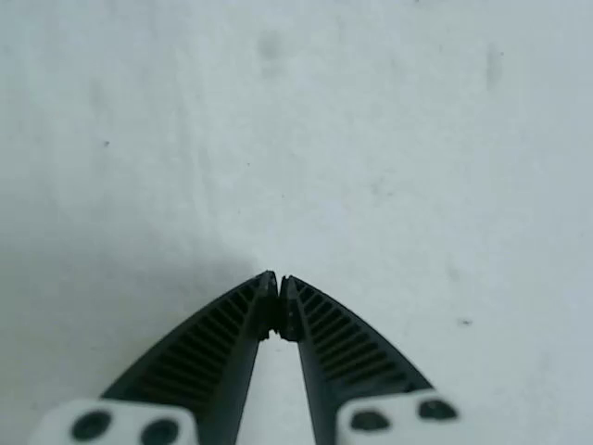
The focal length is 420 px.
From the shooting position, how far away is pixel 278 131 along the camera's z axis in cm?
15.6

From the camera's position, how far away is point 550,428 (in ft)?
0.726

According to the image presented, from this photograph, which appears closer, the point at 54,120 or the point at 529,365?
the point at 54,120

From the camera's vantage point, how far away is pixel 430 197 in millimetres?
182

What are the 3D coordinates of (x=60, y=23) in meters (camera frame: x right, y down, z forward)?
(-0.070, -0.059, 0.129)

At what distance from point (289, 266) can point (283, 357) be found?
1.40 inches

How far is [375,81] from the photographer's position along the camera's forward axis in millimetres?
168

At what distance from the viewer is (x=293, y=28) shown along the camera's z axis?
0.507 feet

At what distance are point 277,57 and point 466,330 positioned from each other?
14.6 cm

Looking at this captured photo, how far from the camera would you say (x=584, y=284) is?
221mm

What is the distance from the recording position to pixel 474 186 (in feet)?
0.623

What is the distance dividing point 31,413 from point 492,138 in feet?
0.687

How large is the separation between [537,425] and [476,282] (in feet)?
0.293

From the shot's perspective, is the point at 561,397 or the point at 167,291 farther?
the point at 561,397

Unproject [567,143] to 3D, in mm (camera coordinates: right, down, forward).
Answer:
(137, -36, 209)

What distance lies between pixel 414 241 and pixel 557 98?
0.104 metres

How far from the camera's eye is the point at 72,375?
13.8 centimetres

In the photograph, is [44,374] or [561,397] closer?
[44,374]

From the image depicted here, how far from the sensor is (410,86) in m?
0.174

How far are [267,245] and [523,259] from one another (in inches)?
5.26

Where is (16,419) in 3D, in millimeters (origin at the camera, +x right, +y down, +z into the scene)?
(-88, 65, 133)
